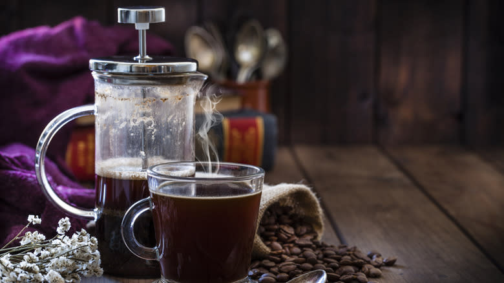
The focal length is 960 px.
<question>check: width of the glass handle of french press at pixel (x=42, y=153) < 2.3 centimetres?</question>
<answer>No.</answer>
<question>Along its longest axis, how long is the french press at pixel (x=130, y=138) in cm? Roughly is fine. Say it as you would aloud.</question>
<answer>Twenty-one centimetres.</answer>
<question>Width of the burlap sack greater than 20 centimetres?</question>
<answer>No.</answer>
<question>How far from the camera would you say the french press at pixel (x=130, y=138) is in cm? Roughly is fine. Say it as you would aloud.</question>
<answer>Seventy-five centimetres.</answer>
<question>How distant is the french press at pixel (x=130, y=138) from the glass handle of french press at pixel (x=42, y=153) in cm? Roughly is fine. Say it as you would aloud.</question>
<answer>Seven centimetres.</answer>
